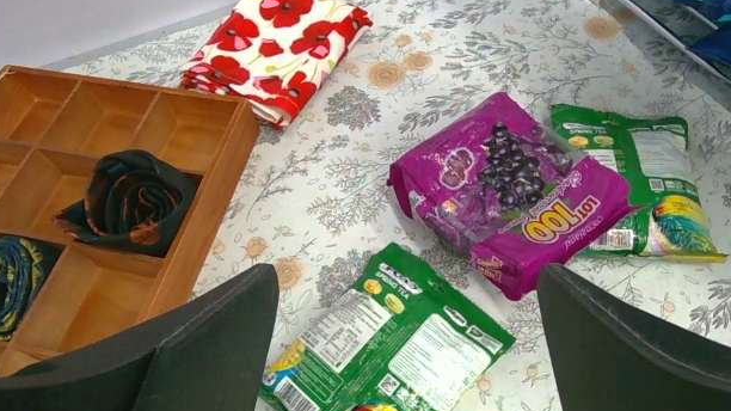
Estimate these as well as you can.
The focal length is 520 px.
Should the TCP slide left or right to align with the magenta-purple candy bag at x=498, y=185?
right

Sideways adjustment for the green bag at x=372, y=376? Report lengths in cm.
left by 3.1 centimetres

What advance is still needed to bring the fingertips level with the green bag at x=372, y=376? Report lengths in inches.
about 2.4 inches

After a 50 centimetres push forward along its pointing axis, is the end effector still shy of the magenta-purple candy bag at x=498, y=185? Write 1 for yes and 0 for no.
0

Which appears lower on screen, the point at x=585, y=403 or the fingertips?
the point at x=585, y=403

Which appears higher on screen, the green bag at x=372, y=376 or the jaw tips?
the jaw tips

